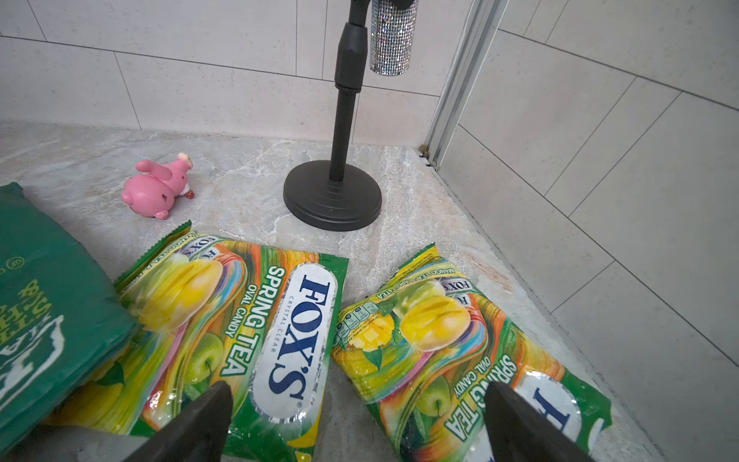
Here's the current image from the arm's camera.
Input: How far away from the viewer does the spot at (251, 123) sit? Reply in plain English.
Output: The estimated depth of the spot at (251, 123) from the camera is 39.0 cm.
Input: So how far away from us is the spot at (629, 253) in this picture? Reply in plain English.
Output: The spot at (629, 253) has a depth from the camera of 23.0 cm.
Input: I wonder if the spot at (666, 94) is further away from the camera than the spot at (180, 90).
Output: No.
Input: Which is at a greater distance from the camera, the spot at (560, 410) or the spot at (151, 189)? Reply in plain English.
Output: Between the spot at (151, 189) and the spot at (560, 410), the one that lies farther from the camera is the spot at (151, 189).
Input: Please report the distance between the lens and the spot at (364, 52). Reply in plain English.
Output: From where the picture was taken, the spot at (364, 52) is about 21.1 cm away.
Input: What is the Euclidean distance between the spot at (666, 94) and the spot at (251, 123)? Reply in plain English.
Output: The vector from the spot at (666, 94) to the spot at (251, 123) has a length of 44.6 cm.
